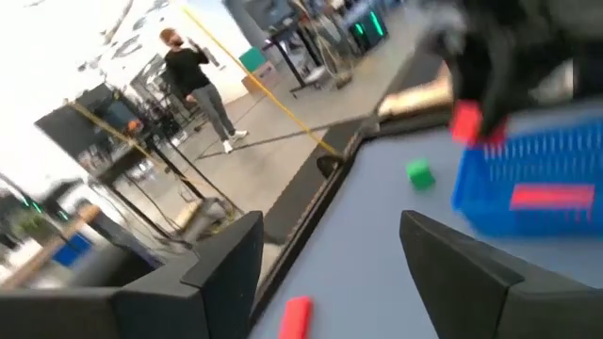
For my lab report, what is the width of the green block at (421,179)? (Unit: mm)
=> 30
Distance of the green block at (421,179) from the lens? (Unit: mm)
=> 431
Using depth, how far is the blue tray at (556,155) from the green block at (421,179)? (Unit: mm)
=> 152
